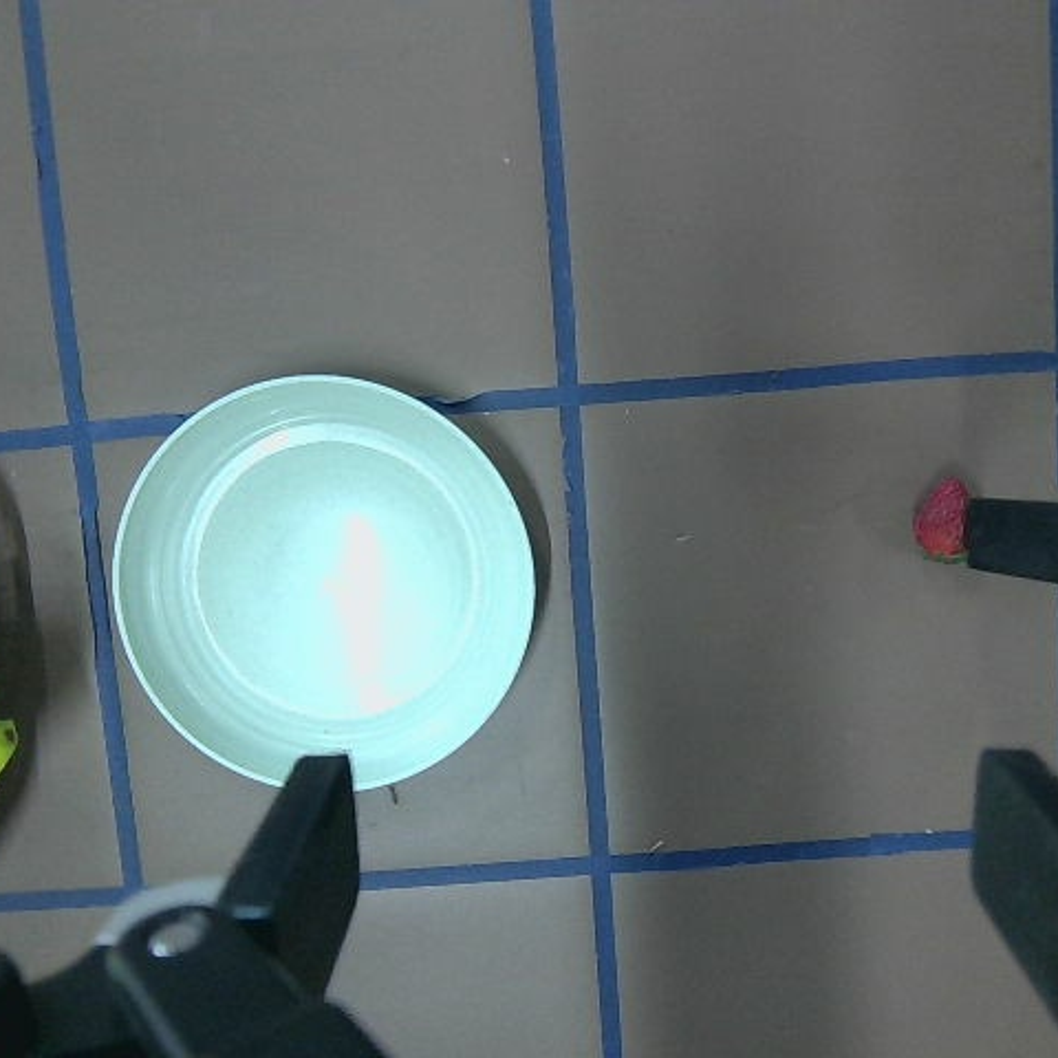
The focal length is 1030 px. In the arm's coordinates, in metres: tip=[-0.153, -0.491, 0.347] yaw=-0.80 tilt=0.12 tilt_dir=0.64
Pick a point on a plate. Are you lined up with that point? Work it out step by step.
Plate: pixel (322, 571)
Where the gripper would land: (619, 544)
Error right in the picture: about -0.143 m
Error up in the picture: about -0.010 m
Picture right, in the arm's axes = (cos(yaw), sin(yaw)) = (cos(-0.80), sin(-0.80)) = (0.697, -0.717)
Picture up, in the arm's axes = (-sin(yaw), cos(yaw)) = (0.717, 0.697)
Move = error right * picture right + error up * picture up = -0.143 * (0.697, -0.717) + (-0.010) * (0.717, 0.697) = (-0.107, 0.096) m
Target = tip + move = (-0.153, -0.491) + (-0.107, 0.096) = (-0.260, -0.395) m
Length of the move = sqrt((-0.107)^2 + 0.096^2) = 0.144 m
Lined up (within 0.02 m)? 0.144 >= 0.02, so no
